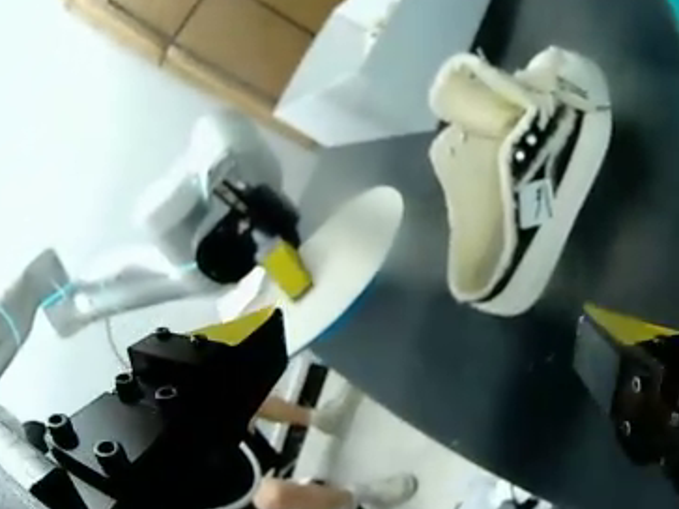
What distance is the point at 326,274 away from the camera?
28.4 centimetres

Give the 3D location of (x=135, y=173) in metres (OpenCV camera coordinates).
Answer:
(-0.828, -0.273, 1.414)

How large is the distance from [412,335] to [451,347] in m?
0.060

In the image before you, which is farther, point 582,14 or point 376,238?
point 582,14

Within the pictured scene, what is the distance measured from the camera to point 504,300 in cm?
29.6

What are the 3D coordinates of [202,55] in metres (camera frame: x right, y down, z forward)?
(-0.563, -0.717, 1.327)

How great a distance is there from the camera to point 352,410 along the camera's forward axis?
5.491ft

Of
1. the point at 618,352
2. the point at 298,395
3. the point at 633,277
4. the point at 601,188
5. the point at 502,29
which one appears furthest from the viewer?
the point at 298,395

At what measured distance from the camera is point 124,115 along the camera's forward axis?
4.434 feet

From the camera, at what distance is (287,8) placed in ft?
4.647

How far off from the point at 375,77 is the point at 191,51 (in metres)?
1.180

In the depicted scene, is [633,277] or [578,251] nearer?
[633,277]

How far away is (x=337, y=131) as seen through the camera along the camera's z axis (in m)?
0.704

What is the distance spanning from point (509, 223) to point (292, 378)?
5.832ft

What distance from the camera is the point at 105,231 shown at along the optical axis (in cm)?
139.1

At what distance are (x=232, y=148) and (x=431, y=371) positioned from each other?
312 mm

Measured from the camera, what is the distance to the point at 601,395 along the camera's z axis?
0.260 feet

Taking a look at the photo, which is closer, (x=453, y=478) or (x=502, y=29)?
(x=502, y=29)

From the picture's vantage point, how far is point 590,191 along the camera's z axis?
0.924 feet

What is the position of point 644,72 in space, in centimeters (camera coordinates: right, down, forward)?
(27.3, -15.8, 25.2)

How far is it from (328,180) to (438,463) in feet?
3.344

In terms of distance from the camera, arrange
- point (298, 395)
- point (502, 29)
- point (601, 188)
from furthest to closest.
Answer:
point (298, 395) → point (502, 29) → point (601, 188)

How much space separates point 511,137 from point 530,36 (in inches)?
10.98
